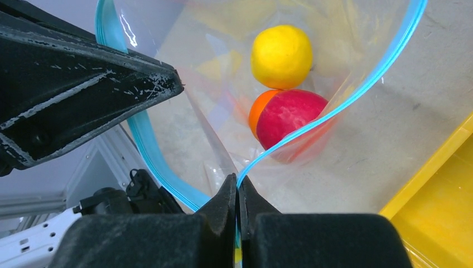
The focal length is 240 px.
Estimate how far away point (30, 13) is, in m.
0.107
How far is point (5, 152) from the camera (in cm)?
10.7
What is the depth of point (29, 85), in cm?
10.5
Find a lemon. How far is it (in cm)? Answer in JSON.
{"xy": [281, 50], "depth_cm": 29.3}
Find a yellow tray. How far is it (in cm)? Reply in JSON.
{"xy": [429, 209], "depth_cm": 28.2}
